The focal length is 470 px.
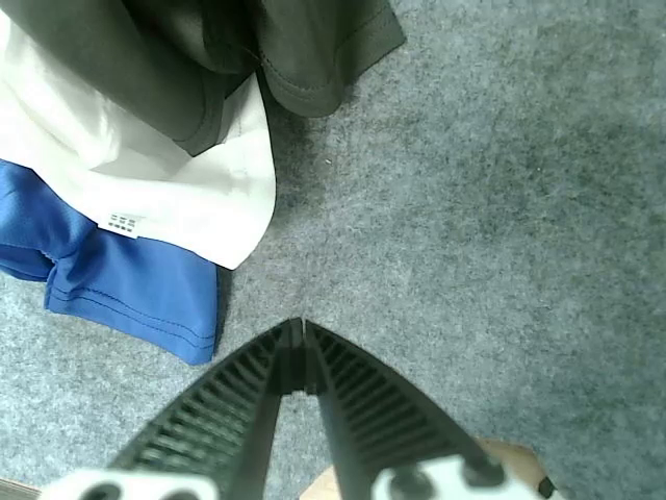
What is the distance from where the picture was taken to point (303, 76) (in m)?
0.20

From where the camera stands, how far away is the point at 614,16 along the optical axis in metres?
0.21

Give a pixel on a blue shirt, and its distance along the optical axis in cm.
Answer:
(116, 281), 26.1 cm

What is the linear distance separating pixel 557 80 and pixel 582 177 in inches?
1.84

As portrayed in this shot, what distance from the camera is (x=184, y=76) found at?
172 millimetres

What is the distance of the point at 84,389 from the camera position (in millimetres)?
276

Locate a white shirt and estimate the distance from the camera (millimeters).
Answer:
(135,177), 180 millimeters

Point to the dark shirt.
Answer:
(280,53)

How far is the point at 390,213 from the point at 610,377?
131 millimetres

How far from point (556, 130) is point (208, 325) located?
7.72 inches

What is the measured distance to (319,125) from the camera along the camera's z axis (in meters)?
0.24

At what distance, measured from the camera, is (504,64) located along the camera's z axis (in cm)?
22.3

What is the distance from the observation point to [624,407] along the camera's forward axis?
0.734 feet

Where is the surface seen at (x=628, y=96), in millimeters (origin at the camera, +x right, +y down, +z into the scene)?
(136, -71, 216)

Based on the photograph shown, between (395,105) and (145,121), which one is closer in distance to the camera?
(145,121)

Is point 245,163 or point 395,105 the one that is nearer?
point 245,163

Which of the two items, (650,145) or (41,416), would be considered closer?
(650,145)

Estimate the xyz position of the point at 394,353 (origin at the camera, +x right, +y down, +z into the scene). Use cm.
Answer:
(3.3, 5.2, 24.0)

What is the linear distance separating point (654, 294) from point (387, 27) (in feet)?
0.58

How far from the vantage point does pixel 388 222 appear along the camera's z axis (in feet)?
0.78
